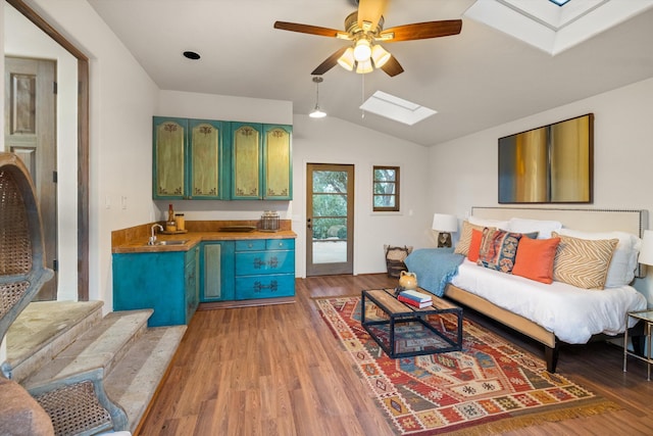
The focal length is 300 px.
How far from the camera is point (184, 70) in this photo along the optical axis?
336cm

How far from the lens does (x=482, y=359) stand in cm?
246

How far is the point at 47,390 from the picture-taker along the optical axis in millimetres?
1065

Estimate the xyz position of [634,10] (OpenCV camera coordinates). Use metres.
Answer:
(2.01, -1.35, 1.94)

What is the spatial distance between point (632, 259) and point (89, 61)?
474cm

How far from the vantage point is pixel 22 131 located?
7.41ft

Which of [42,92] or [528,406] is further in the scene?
[42,92]

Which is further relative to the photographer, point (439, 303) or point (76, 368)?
point (439, 303)

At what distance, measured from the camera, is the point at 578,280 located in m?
2.51

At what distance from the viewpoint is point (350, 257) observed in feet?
17.6

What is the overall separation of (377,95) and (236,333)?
3.77m

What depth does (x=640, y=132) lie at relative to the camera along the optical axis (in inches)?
101

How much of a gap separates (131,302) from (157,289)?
25 centimetres

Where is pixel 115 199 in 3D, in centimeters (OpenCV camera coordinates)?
(-193, -17, 271)

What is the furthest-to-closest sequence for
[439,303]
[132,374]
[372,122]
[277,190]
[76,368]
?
1. [372,122]
2. [277,190]
3. [439,303]
4. [132,374]
5. [76,368]

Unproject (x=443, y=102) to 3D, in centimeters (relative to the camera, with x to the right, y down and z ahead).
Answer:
(149, -148, 379)

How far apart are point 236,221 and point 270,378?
253 cm

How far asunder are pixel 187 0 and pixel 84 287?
2.36m

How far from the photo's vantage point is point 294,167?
16.4 ft

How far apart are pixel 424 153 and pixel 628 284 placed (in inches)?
144

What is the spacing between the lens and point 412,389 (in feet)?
6.81

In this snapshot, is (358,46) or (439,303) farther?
(439,303)

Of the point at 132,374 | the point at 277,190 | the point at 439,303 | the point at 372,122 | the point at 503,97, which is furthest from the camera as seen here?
the point at 372,122
